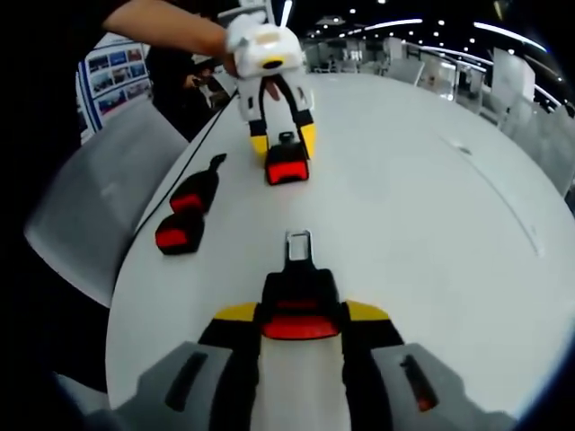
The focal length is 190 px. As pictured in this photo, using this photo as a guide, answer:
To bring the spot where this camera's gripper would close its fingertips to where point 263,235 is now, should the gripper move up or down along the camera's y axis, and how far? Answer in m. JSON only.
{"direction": "up", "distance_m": 0.047}

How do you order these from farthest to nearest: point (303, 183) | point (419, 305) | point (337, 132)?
1. point (337, 132)
2. point (303, 183)
3. point (419, 305)

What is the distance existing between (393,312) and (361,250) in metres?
0.060

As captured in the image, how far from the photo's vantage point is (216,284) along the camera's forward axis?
5.84 inches

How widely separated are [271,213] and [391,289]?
0.444 feet

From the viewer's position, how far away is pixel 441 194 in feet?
0.596

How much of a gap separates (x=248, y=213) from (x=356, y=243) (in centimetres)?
11.6

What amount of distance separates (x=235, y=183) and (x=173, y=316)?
0.180 meters

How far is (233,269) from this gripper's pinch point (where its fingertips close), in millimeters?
69

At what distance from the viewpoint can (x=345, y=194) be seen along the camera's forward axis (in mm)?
201

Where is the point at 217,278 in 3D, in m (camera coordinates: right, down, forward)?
(-0.068, 0.051, 0.152)

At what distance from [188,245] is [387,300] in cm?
18.1

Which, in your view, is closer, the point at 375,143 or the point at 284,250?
the point at 284,250

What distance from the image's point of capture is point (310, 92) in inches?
8.07

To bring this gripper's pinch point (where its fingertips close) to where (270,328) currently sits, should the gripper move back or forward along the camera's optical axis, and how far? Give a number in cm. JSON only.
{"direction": "back", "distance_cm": 2.5}

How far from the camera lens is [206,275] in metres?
0.155

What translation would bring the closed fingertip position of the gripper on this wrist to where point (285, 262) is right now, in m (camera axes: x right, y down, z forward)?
(-0.011, -0.029, 0.019)

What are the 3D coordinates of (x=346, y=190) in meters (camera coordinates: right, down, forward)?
(0.057, -0.033, 0.205)

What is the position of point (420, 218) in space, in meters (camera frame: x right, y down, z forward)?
(0.128, -0.002, 0.164)

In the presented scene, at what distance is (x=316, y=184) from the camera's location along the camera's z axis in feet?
0.716

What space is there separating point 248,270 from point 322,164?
16.6cm

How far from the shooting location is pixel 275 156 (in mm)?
220

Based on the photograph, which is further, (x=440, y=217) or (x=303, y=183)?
(x=303, y=183)

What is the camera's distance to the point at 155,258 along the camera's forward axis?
17.6 centimetres

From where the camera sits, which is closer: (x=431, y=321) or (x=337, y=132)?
(x=431, y=321)

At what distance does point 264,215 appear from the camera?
0.642 feet

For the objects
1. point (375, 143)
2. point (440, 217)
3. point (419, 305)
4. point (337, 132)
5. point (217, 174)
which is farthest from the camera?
point (337, 132)
